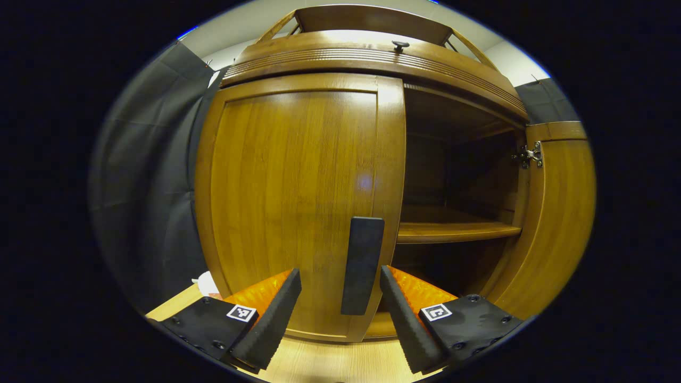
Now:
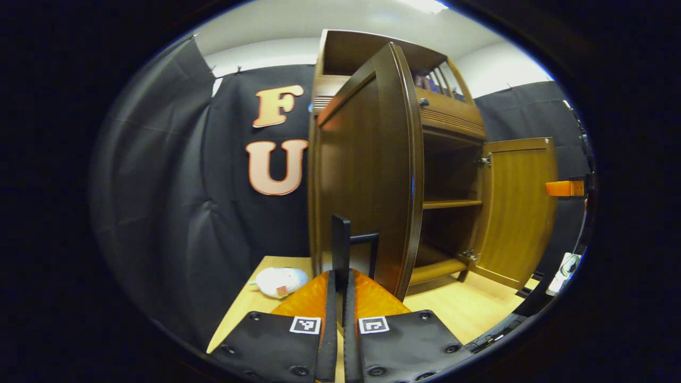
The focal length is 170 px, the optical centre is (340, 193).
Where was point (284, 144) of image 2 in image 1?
hidden
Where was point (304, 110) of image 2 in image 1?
hidden
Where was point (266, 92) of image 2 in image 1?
hidden
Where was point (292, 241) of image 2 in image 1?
hidden
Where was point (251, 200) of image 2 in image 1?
hidden
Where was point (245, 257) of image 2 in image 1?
hidden
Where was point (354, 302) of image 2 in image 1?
on the gripper
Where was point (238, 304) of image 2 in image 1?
[182, 295]
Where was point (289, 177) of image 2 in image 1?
hidden
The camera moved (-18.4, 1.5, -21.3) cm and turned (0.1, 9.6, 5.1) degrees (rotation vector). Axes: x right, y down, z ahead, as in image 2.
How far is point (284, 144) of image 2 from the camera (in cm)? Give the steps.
In image 1: hidden, so can't triangulate
Depth ≈ 79.7 cm
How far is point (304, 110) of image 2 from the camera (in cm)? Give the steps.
In image 1: hidden, so can't triangulate
Depth ≈ 81.2 cm
